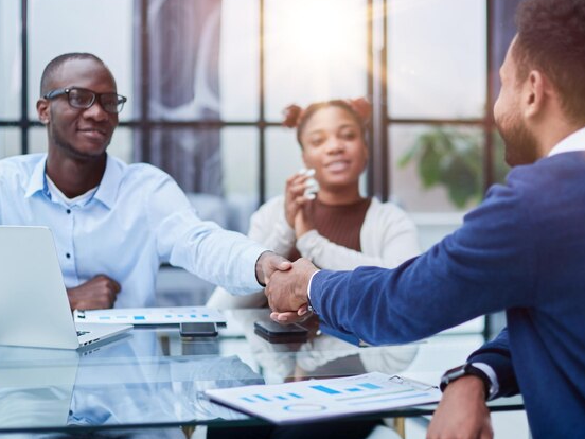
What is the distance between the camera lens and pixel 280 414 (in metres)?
1.17

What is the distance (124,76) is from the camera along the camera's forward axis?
4.04 metres

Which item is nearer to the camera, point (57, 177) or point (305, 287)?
point (305, 287)

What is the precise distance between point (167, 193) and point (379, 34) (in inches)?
76.2

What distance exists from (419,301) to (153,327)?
0.98 metres

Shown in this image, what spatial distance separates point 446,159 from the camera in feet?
22.2

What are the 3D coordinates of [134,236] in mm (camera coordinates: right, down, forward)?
(-495, 55, 2584)

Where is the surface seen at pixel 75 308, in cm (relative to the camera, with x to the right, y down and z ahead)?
(-59, 24, 223)

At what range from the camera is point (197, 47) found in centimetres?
412

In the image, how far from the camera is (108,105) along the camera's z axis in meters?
2.59

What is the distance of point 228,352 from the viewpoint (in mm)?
1714

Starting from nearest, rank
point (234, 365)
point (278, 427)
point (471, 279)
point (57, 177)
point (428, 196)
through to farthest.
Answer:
point (471, 279) < point (234, 365) < point (278, 427) < point (57, 177) < point (428, 196)

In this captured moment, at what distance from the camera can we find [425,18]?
4.40 metres

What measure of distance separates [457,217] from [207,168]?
1.97 metres

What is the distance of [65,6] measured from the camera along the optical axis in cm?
399

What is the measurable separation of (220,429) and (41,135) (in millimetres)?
2389

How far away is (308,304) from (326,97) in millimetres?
2674

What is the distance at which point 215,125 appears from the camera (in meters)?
4.13

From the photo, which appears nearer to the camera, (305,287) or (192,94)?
(305,287)

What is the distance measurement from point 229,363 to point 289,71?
8.86 feet

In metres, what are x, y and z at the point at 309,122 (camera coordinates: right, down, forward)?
(0.07, -0.37, 3.18)

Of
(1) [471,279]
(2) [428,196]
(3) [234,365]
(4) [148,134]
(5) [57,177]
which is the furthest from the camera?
(2) [428,196]

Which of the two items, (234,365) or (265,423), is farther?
(234,365)
